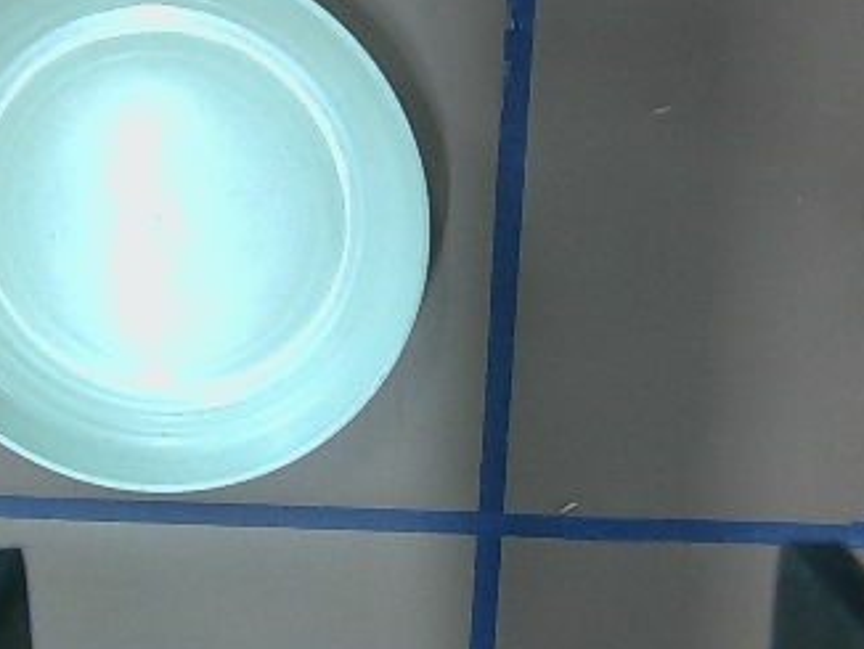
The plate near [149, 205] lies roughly 30.5 centimetres from the fingertips.
